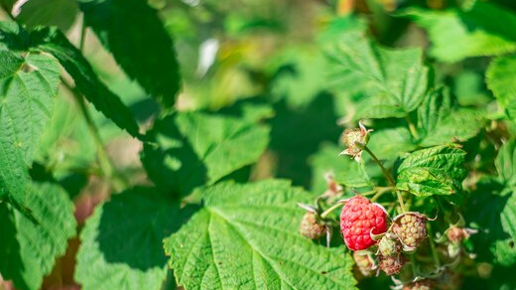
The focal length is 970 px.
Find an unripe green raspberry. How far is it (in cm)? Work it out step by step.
Location: (355, 141)
Edge pixels: (350, 155), (361, 122)
Apparent size = sqrt((361 - 350)**2 + (155 - 122)**2) = 35 px
True size ~ 1.2 cm
Distance from the camera = focal length * true size / apparent size = 970 * 1.2 / 35 = 33.3 cm
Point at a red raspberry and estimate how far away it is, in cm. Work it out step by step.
Location: (361, 222)
Edge pixels: (356, 250), (365, 198)
Apparent size = sqrt((365 - 356)**2 + (250 - 198)**2) = 53 px
True size ~ 1.9 cm
Distance from the camera = focal length * true size / apparent size = 970 * 1.9 / 53 = 34.8 cm
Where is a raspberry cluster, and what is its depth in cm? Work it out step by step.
Location: (388, 232)
Edge pixels: (326, 179), (455, 288)
Apparent size = sqrt((455 - 326)**2 + (288 - 179)**2) = 169 px
True size ~ 6.3 cm
Distance from the camera = focal length * true size / apparent size = 970 * 6.3 / 169 = 36.2 cm
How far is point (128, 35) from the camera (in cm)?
43.6
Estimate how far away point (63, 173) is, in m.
0.458
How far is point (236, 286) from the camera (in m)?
0.376
